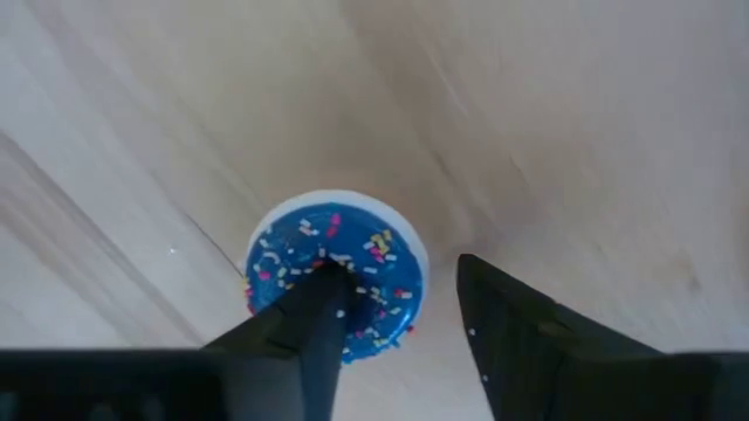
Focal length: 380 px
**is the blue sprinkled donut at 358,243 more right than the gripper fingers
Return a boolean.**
false

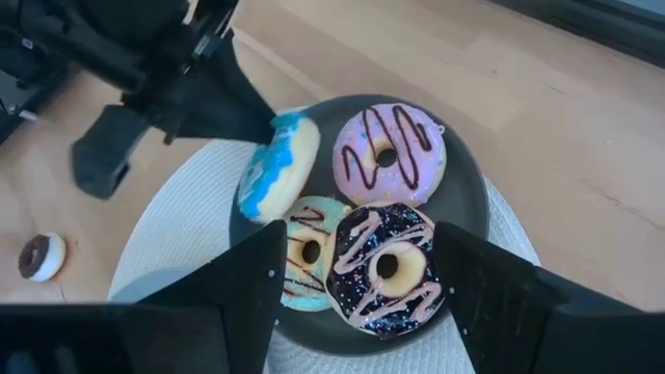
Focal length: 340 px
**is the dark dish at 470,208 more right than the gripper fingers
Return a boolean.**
true

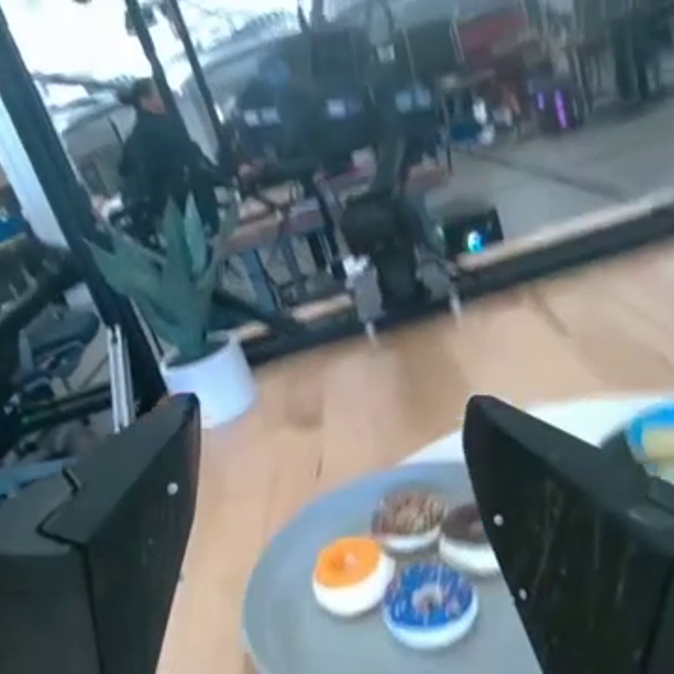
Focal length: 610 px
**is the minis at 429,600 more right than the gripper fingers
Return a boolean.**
true

